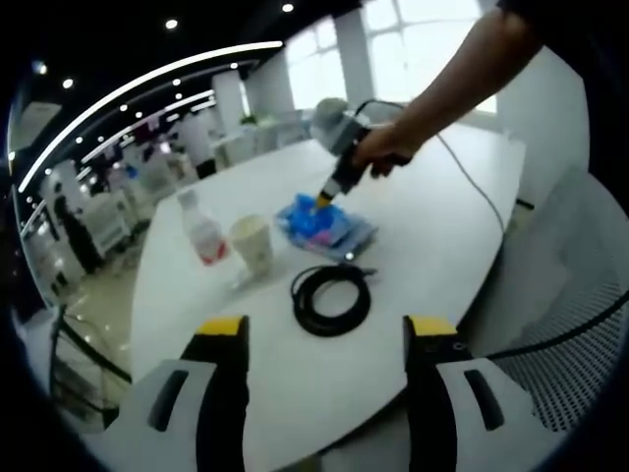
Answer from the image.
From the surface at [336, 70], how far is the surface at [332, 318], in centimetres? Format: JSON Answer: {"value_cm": 389.4}
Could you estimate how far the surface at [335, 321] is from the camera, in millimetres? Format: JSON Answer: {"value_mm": 236}
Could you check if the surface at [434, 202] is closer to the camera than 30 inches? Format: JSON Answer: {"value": true}
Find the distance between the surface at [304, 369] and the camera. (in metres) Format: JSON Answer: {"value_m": 0.198}
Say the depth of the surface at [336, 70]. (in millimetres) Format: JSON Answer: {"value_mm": 2836}
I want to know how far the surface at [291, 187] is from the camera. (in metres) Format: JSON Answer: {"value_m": 0.632}
